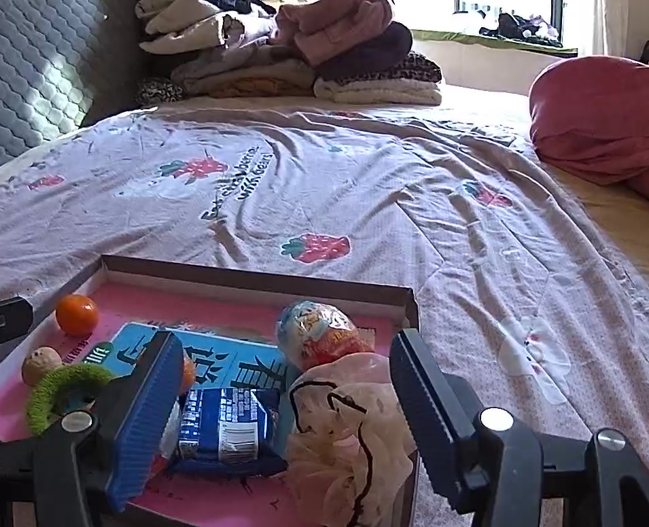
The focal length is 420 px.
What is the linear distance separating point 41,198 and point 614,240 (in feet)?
2.733

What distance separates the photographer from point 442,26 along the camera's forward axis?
2531mm

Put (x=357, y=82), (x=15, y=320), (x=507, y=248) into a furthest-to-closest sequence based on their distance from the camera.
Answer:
(x=357, y=82) > (x=507, y=248) > (x=15, y=320)

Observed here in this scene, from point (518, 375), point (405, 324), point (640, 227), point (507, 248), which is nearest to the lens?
point (518, 375)

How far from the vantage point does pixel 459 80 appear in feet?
8.232

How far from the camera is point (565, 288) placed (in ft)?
1.245

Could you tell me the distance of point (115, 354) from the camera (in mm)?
299

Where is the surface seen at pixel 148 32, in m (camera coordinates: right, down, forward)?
(-0.570, -0.756, 1.129)

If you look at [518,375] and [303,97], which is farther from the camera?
[303,97]

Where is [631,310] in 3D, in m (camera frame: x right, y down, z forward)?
(0.304, 0.053, 0.328)

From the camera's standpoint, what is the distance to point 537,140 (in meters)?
0.737

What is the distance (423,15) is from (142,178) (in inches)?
114.25

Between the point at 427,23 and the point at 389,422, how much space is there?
10.122ft

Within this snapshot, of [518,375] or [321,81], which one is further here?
[321,81]

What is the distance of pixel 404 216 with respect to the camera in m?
0.509

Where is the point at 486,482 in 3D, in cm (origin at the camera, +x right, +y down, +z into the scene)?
(3.1, 4.1, 6.7)

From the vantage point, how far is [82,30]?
94.1 cm

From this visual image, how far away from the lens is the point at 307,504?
18.4cm

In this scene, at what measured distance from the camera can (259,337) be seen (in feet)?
1.068

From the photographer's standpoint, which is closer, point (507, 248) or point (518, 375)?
point (518, 375)

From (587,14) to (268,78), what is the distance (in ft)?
7.781

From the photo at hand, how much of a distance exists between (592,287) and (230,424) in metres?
0.365

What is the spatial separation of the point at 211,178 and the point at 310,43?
0.728m
